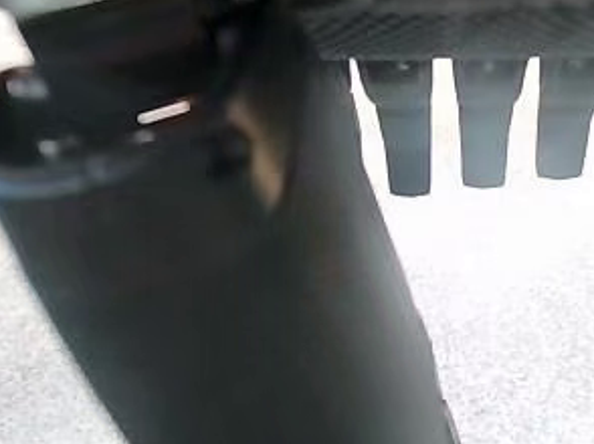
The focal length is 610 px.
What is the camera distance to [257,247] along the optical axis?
61mm

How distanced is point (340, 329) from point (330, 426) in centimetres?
1.1

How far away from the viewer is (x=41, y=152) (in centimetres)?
6.1

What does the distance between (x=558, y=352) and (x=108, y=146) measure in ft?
1.698

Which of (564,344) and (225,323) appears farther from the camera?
(564,344)

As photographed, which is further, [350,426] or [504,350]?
[504,350]

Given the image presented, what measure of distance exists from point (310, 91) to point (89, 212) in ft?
0.076

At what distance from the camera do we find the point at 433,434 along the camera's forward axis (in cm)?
7.8

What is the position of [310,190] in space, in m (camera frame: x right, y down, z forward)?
(0.002, -0.003, 0.062)

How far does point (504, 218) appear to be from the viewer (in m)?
0.665

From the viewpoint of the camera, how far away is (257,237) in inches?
2.38

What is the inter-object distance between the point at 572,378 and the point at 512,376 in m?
0.051

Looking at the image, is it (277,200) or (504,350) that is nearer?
(277,200)

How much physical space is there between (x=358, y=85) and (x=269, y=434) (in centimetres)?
7.5

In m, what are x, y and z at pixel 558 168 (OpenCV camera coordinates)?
(0.052, -0.011, 0.115)

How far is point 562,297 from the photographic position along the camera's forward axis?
1.790 feet

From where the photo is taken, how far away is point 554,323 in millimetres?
525

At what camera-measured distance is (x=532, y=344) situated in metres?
0.515

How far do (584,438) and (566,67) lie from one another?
429 millimetres

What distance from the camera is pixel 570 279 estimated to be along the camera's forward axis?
561 mm

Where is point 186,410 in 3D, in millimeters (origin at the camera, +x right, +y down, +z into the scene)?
(-11, 19, 67)
